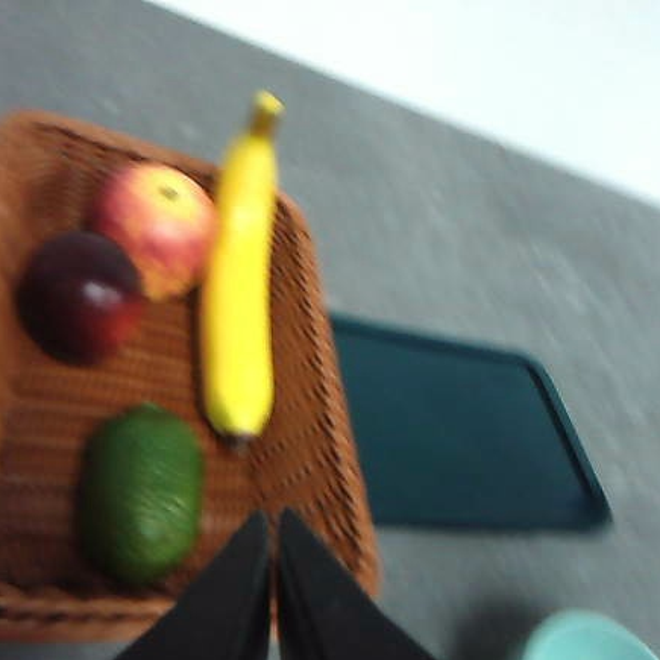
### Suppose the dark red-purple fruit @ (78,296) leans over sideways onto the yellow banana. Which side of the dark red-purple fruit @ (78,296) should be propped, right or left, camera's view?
right

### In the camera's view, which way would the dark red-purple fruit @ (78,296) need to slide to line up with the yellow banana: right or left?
right

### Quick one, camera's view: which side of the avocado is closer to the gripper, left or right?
right

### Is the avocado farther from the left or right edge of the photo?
right

